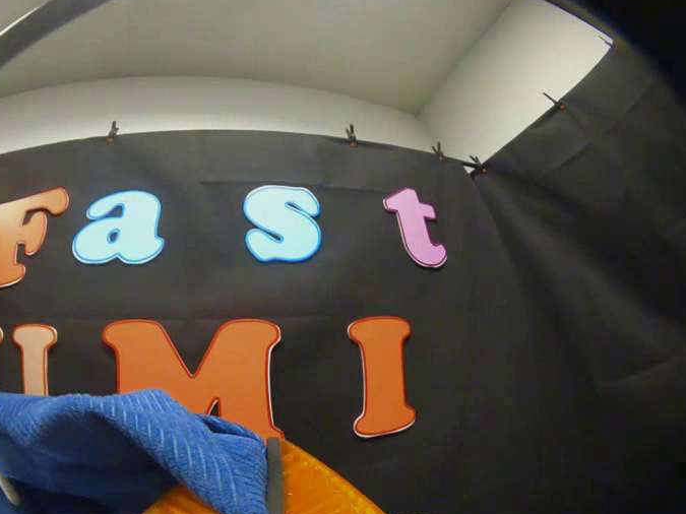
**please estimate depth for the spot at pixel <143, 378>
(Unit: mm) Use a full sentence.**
Measured from the camera, the spot at pixel <143, 378> is 500 mm away.

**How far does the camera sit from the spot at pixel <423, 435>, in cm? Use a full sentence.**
Measured from the camera, the spot at pixel <423, 435> is 65.1 cm away.

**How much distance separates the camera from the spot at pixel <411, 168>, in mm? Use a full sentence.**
Measured from the camera, the spot at pixel <411, 168> is 1113 mm away.

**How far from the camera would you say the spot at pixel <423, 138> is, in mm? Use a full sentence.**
The spot at pixel <423, 138> has a depth from the camera of 2168 mm.

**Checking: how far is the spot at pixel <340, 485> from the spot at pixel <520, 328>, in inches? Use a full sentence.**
The real-world distance between the spot at pixel <340, 485> and the spot at pixel <520, 328> is approximately 41.5 in.

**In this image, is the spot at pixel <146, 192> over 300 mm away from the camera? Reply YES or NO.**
YES

